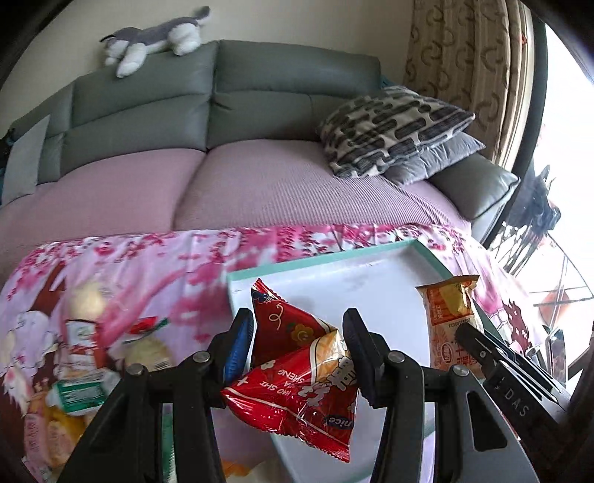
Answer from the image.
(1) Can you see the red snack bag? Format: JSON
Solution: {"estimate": true}
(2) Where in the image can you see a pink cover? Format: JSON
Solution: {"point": [259, 174]}
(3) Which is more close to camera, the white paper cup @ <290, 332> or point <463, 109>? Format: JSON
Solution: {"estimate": null}
